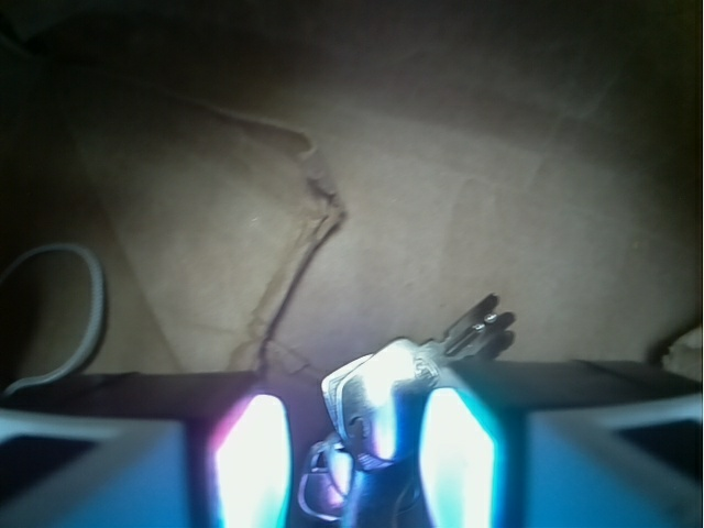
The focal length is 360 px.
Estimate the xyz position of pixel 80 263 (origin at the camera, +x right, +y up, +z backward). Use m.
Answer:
(-0.066, 0.002, -0.090)

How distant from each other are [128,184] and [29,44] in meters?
0.05

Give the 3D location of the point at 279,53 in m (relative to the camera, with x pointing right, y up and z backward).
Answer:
(-0.014, 0.055, -0.091)

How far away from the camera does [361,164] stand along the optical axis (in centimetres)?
9.4

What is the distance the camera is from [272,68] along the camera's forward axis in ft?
0.30

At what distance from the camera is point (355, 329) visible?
92 mm

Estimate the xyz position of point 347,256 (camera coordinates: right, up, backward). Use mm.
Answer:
(3, 3, -93)

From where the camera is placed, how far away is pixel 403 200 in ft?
0.31

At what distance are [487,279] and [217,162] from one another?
76 mm

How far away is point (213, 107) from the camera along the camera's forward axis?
0.306 ft

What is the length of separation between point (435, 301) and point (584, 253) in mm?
42

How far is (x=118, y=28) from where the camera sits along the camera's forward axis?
3.46 inches

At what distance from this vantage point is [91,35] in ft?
0.29

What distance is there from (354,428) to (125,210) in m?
0.08

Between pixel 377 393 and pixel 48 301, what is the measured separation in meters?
0.09

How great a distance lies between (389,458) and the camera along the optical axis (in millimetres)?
85

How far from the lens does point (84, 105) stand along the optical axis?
0.308 ft

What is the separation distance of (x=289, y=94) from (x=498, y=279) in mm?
73
